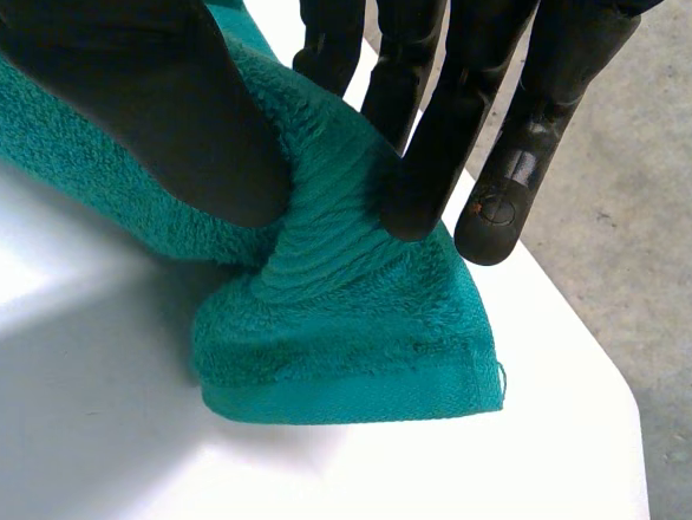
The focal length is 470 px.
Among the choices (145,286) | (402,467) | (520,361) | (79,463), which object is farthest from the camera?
(520,361)

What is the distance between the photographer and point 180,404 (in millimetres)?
189

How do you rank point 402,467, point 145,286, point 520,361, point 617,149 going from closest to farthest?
point 145,286
point 402,467
point 520,361
point 617,149

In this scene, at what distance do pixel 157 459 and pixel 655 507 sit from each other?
799 mm

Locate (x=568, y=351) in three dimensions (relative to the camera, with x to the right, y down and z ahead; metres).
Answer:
(0.264, 0.109, 0.554)

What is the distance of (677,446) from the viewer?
65.8 cm

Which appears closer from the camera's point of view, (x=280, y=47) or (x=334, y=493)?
(x=334, y=493)

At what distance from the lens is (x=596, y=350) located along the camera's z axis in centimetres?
64.3

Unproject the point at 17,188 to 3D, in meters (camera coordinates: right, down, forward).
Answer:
(-0.135, -0.029, 0.187)

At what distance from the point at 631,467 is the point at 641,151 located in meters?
0.372

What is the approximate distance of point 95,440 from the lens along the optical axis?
0.163 metres

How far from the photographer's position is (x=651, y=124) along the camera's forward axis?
22.29 inches

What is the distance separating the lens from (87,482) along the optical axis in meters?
0.155

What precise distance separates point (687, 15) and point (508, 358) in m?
0.448

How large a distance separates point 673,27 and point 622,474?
0.497 m

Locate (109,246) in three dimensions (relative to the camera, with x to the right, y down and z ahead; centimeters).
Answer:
(-10.4, -0.6, 20.2)

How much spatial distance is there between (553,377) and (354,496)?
1.063 feet

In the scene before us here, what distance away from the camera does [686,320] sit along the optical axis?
609 millimetres

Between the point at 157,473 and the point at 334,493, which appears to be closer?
the point at 157,473

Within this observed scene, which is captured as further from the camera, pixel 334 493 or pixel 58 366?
pixel 334 493

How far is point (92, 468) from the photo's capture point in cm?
15.8

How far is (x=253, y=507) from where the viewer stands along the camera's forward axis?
19.0 cm
